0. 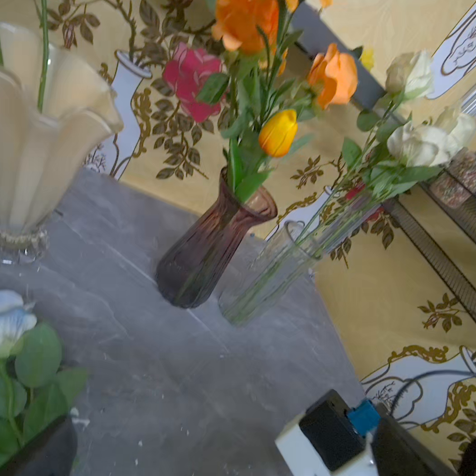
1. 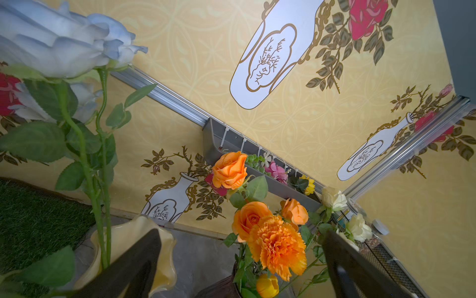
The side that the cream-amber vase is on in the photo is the left.
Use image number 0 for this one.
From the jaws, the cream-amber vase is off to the left as seen in the photo.
